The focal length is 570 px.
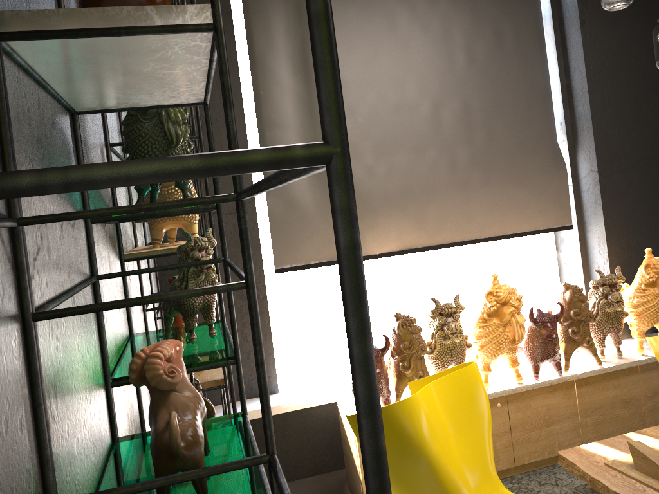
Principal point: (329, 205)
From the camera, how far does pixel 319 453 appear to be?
3.60 m

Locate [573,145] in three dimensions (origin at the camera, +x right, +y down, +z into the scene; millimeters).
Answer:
(1760, -439, 4114)

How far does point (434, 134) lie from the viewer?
12.7 ft

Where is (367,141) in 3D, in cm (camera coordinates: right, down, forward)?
(25, -42, 372)

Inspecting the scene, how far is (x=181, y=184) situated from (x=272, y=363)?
2416 millimetres

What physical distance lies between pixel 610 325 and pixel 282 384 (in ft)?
6.82

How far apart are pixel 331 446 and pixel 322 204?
5.05ft

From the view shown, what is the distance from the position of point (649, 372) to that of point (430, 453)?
6.57 ft

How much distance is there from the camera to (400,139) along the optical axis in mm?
3791

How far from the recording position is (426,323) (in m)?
4.10

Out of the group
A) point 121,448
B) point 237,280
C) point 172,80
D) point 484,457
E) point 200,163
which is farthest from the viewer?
point 237,280

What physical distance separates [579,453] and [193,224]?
90.1 inches

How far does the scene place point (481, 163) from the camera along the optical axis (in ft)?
12.9

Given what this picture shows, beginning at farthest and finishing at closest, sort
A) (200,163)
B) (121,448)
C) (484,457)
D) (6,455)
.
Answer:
(484,457) → (121,448) → (6,455) → (200,163)

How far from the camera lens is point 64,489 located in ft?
2.46

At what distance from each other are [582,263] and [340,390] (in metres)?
2.00

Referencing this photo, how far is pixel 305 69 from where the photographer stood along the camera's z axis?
11.9 ft

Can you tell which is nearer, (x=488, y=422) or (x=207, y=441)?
(x=207, y=441)

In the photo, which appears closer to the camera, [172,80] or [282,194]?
[172,80]

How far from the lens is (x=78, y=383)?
91 cm

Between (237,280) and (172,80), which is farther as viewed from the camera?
(237,280)

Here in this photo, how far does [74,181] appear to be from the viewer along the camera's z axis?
0.23 metres

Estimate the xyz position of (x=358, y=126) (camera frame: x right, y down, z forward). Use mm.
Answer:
(186, -517, 3705)
